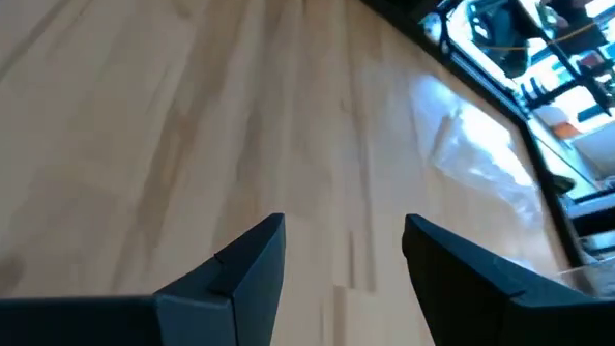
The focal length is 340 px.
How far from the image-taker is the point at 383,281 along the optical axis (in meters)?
0.26

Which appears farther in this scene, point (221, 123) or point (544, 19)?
point (544, 19)

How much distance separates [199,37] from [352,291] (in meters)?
0.22

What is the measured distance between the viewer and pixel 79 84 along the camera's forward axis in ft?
0.61

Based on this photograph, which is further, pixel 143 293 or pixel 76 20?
pixel 76 20

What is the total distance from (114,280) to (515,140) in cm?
67.5

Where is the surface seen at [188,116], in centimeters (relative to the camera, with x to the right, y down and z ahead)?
(-7.7, -3.7, 22.0)

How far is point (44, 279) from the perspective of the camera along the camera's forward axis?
143mm

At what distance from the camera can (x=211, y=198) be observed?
204 mm

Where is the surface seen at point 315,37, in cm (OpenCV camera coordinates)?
(0.8, -14.3, 35.2)

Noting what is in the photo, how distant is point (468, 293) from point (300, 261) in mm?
163

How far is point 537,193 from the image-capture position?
56.8 centimetres

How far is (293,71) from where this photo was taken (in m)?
0.31

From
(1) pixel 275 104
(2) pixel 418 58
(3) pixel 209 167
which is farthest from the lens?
(2) pixel 418 58

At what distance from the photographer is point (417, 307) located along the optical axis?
271mm

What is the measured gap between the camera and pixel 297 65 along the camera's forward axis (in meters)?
0.31

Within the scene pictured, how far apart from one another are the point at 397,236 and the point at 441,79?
1.093ft

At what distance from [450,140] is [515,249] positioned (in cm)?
16.1

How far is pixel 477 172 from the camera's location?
1.478ft

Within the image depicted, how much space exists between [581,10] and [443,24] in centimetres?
286.3

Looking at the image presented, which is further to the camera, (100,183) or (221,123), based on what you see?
(221,123)

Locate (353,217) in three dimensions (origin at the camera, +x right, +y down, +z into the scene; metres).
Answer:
(0.037, 0.035, 0.270)

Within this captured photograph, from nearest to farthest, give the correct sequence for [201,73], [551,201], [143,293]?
[143,293], [201,73], [551,201]
